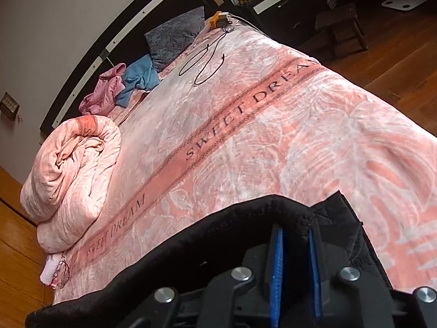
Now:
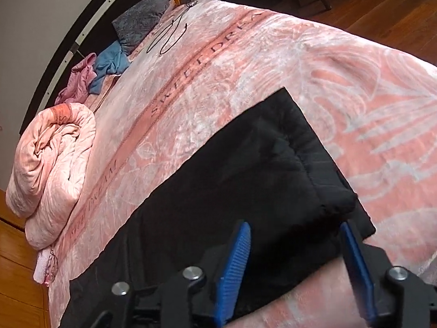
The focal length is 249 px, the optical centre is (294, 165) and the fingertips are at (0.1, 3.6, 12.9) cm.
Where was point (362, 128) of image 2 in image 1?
[414, 241]
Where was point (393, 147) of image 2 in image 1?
out of view
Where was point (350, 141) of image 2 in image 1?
[401, 253]
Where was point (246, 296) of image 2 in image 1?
out of view
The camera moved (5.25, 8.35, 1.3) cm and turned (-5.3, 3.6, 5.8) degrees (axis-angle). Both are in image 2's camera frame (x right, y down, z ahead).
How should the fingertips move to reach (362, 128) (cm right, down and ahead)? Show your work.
Match in image 1: (414, 241)
Lens distortion: too large to triangulate
Depth by eye ≈ 23.8 cm
Right of the camera ≈ 6.7 cm
Down from the camera ≈ -3.7 cm
From the fingertips = (right, down, depth) - fingertips = (6.7, -3.7, 23.8) - (0.1, 3.6, 12.9) = (6.6, -7.3, 10.9) cm
Between the fingers? no
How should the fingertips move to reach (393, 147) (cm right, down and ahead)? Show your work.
Match in image 1: out of view, so can't triangulate
Depth by eye ≈ 21.3 cm
Right of the camera ≈ 8.9 cm
Down from the camera ≈ -1.7 cm
From the fingertips = (right, down, depth) - fingertips = (8.9, -1.7, 21.3) - (0.1, 3.6, 12.9) = (8.8, -5.3, 8.4) cm
Between the fingers? no
